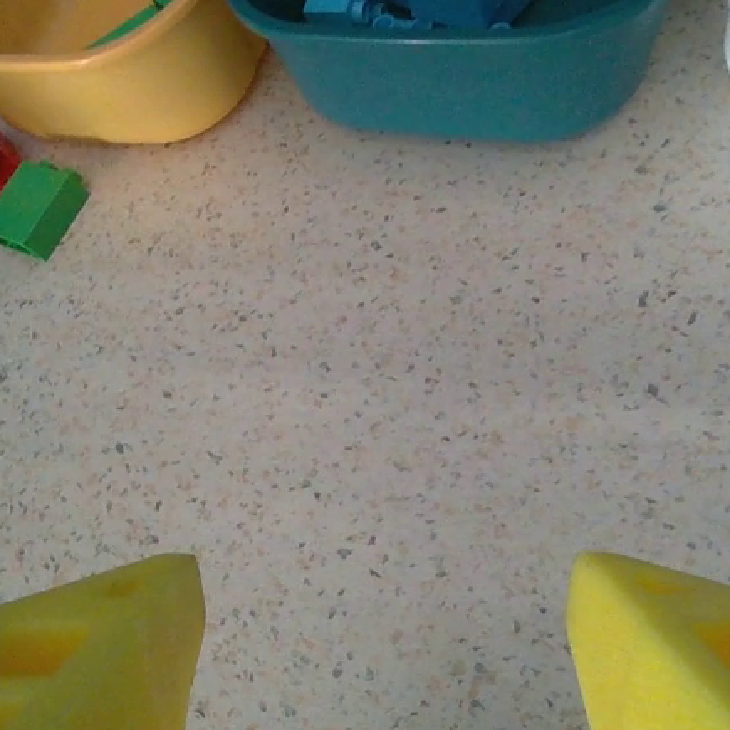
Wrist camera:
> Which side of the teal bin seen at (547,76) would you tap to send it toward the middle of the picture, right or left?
right
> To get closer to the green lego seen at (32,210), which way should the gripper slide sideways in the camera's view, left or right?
left
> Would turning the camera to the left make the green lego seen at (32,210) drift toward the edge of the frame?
no
